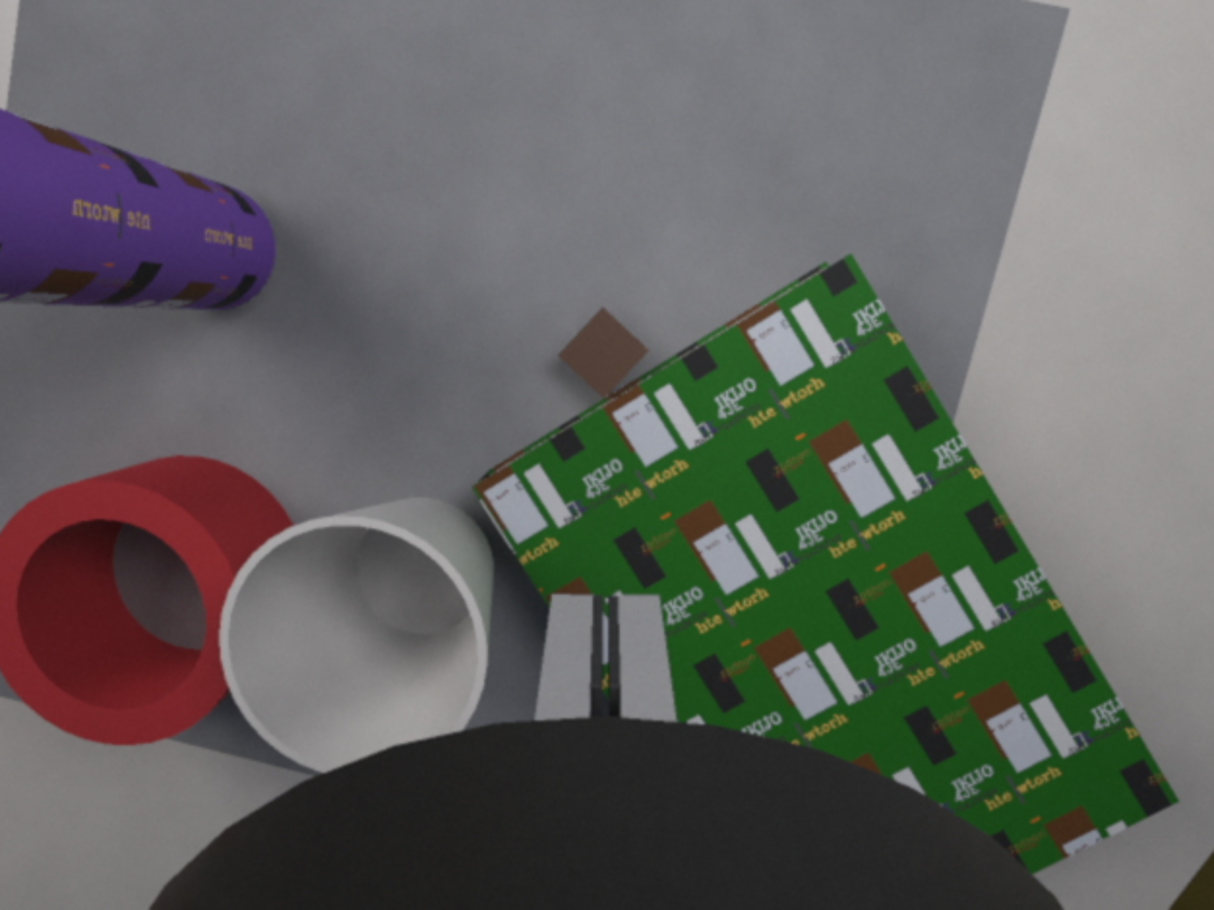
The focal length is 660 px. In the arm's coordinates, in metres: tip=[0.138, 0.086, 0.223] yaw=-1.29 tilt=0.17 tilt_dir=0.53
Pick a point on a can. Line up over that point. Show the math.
Can: at (60, 215)
Where the gripper would land: (621, 458)
Offset right in the picture ≈ -0.148 m
Offset up in the picture ≈ 0.080 m
Picture right, in the arm's axes = (cos(yaw), sin(yaw)) = (cos(-1.29), sin(-1.29)) = (0.277, -0.961)
Picture up, in the arm's axes = (-sin(yaw), cos(yaw)) = (0.961, 0.277)
Move = offset right × picture right + offset up × picture up = -0.148 × (0.277, -0.961) + 0.080 × (0.961, 0.277) = (0.036, 0.164) m
New position = tip + move = (0.138, 0.086) + (0.036, 0.164) = (0.174, 0.250) m
Distance to move = √(0.036² + 0.164²) = 0.168 m
Lined up already (within 0.02 m)? 0.168 ≥ 0.02, so no
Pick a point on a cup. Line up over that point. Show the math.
Cup: at (361, 630)
Where the gripper would land: (621, 458)
Offset right in the picture ≈ -0.111 m
Offset up in the picture ≈ -0.078 m
Picture right, in the arm's axes = (cos(yaw), sin(yaw)) = (cos(-1.29), sin(-1.29)) = (0.277, -0.961)
Picture up, in the arm's axes = (-sin(yaw), cos(yaw)) = (0.961, 0.277)
Move = offset right × picture right + offset up × picture up = -0.111 × (0.277, -0.961) + (-0.078) × (0.961, 0.277) = (-0.106, 0.085) m
New position = tip + move = (0.138, 0.086) + (-0.106, 0.085) = (0.032, 0.171) m
Distance to move = √((-0.106)² + 0.085²) = 0.136 m
Lined up already (within 0.02 m)? 0.136 ≥ 0.02, so no
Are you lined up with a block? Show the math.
Block: at (603, 353)
Where the gripper would land: (621, 458)
Offset right in the picture ≈ -0.007 m
Offset up in the picture ≈ 0.040 m
Picture right, in the arm's axes = (cos(yaw), sin(yaw)) = (cos(-1.29), sin(-1.29)) = (0.277, -0.961)
Picture up, in the arm's axes = (-sin(yaw), cos(yaw)) = (0.961, 0.277)
Move = offset right × picture right + offset up × picture up = -0.007 × (0.277, -0.961) + 0.040 × (0.961, 0.277) = (0.037, 0.018) m
New position = tip + move = (0.138, 0.086) + (0.037, 0.018) = (0.175, 0.104) m
Distance to move = √(0.037² + 0.018²) = 0.041 m
Lined up (within 0.02 m)? 0.041 ≥ 0.02, so no
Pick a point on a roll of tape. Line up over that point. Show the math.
Roll of tape: at (82, 610)
Where the gripper would land: (621, 458)
Offset right in the picture ≈ -0.232 m
Offset up in the picture ≈ -0.072 m
Picture right, in the arm's axes = (cos(yaw), sin(yaw)) = (cos(-1.29), sin(-1.29)) = (0.277, -0.961)
Picture up, in the arm's axes = (-sin(yaw), cos(yaw)) = (0.961, 0.277)
Move = offset right × picture right + offset up × picture up = -0.232 × (0.277, -0.961) + (-0.072) × (0.961, 0.277) = (-0.133, 0.203) m
New position = tip + move = (0.138, 0.086) + (-0.133, 0.203) = (0.005, 0.289) m
Distance to move = √((-0.133)² + 0.203²) = 0.243 m
Lined up already (within 0.02 m)? 0.243 ≥ 0.02, so no
